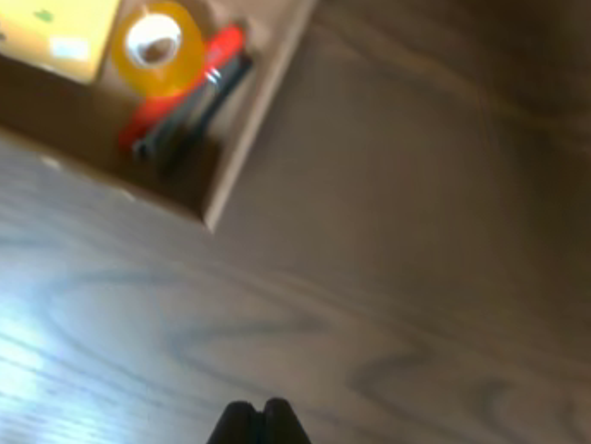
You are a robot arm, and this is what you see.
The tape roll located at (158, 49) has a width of 5.6 cm.
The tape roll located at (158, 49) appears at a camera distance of 34.0 cm.
